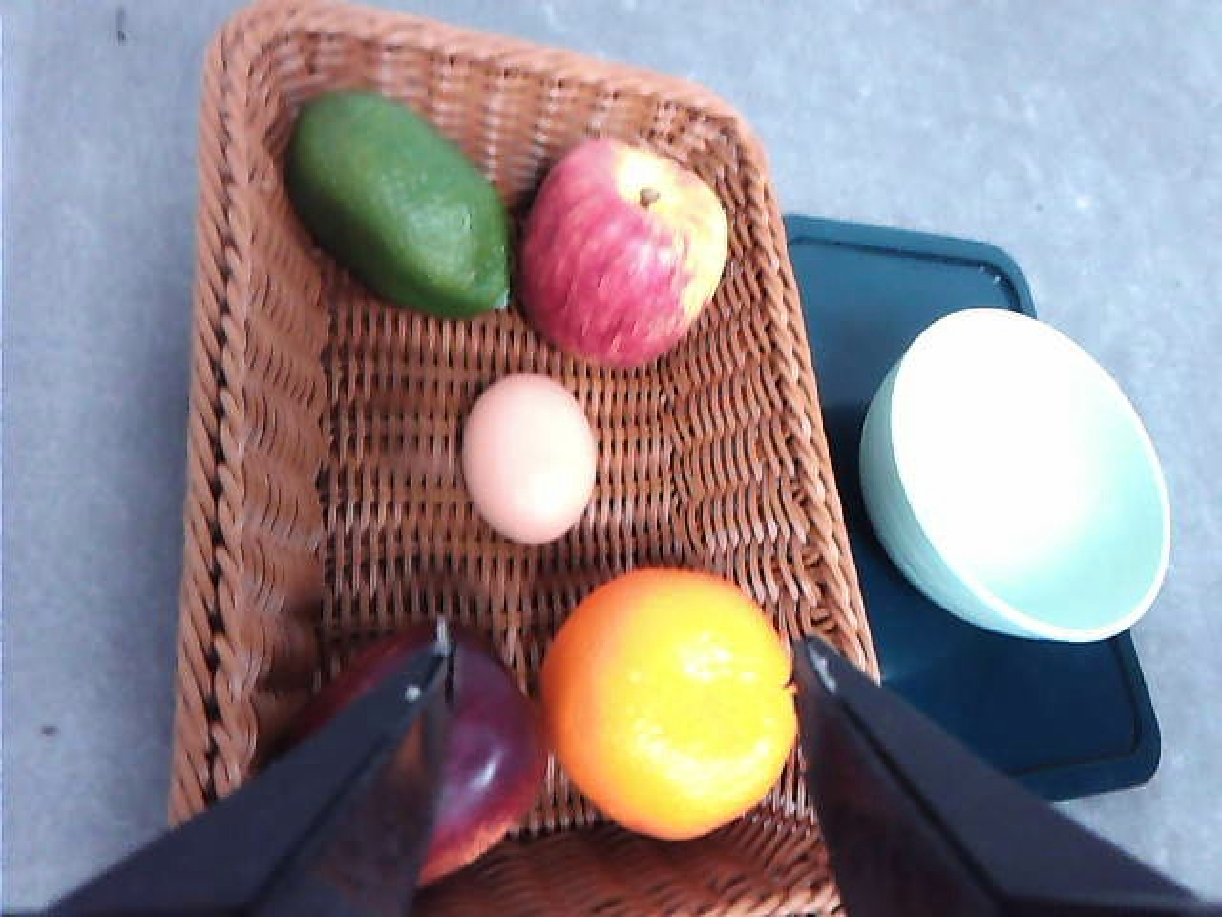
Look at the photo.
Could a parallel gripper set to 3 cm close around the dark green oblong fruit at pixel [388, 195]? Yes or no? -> no
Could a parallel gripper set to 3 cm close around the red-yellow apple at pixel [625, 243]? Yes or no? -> no
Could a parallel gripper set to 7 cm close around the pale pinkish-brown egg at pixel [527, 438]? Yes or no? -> yes
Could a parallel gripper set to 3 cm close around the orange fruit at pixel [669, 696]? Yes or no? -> no
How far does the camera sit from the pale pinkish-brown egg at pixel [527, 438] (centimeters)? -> 27.7
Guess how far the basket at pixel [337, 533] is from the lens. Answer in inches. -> 11.0
